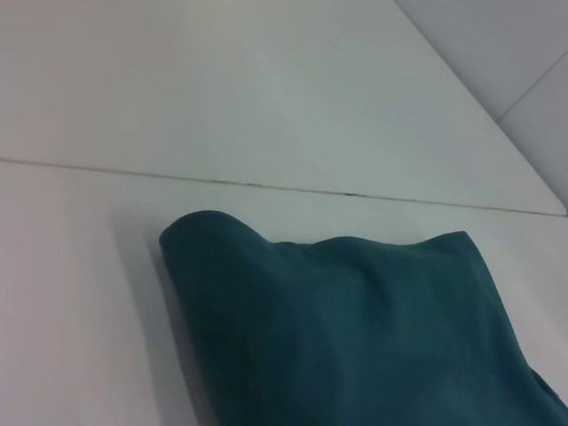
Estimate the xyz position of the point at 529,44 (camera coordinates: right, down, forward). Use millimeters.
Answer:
(379, -259, 823)

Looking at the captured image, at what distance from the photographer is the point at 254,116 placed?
1.547 ft

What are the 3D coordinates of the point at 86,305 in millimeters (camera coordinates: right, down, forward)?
(-93, 43, 265)

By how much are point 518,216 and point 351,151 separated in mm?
259

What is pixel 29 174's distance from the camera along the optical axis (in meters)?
0.301

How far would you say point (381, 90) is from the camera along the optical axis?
26.70 inches

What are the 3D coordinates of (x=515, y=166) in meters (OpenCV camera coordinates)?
(0.336, -0.071, 0.772)

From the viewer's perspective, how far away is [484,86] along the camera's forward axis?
88.4cm

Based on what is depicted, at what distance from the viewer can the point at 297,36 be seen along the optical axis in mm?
647

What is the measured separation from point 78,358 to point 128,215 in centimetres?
9.8

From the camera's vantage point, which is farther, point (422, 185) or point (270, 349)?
point (422, 185)

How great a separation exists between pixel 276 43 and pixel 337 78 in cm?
8.2

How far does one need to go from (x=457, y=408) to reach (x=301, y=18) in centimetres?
53.4

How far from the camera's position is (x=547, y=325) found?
50.8 centimetres

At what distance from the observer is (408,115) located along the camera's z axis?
2.215ft

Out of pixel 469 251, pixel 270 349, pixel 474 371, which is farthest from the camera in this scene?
pixel 469 251

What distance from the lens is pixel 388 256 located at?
359 mm

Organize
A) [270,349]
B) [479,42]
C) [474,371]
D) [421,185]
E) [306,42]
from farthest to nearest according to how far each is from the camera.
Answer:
[479,42] > [306,42] > [421,185] > [474,371] > [270,349]

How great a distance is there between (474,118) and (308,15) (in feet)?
0.978

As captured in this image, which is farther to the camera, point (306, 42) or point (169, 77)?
point (306, 42)

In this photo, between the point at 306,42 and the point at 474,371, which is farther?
the point at 306,42

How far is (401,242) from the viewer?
46.2 centimetres

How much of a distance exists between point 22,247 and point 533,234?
565 millimetres
